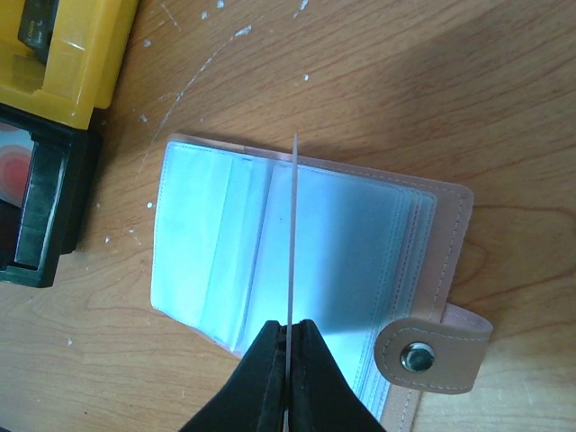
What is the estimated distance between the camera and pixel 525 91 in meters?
0.11

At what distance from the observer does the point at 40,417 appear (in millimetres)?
325

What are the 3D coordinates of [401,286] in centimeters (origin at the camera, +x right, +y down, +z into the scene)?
(4.1, 2.6, 12.7)

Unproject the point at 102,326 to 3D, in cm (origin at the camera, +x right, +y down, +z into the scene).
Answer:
(-13.8, 8.3, 25.9)

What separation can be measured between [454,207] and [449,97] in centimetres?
3.9

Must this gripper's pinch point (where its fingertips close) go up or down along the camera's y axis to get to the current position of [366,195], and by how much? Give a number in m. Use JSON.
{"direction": "up", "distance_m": 0.039}

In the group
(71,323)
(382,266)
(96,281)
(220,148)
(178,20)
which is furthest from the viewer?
(71,323)

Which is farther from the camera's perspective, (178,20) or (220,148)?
(178,20)

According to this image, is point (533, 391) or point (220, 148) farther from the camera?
point (220, 148)

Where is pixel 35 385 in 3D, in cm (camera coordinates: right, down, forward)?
(-24.0, 16.3, 33.1)

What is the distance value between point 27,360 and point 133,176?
0.827 ft

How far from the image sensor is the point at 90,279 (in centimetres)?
26.8

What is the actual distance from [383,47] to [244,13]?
0.08 metres

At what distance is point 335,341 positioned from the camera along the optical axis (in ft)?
0.46

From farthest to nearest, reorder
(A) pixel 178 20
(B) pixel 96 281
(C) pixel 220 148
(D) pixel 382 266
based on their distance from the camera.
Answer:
(B) pixel 96 281, (A) pixel 178 20, (C) pixel 220 148, (D) pixel 382 266

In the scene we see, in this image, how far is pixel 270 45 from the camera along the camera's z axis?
0.17 meters

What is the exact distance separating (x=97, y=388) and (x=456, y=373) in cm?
26.6

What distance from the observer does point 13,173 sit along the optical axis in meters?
0.29

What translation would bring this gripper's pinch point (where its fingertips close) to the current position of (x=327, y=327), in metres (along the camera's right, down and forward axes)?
(0.014, 0.012, 0.044)

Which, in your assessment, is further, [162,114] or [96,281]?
[96,281]

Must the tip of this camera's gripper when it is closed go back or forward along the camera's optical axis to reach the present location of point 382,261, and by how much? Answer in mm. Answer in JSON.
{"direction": "forward", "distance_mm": 33}

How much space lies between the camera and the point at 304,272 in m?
0.14

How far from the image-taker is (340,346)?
13.8cm

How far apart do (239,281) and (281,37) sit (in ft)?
0.38

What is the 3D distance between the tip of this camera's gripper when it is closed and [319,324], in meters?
0.05

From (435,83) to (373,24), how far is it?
0.04 m

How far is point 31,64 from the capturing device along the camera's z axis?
258 millimetres
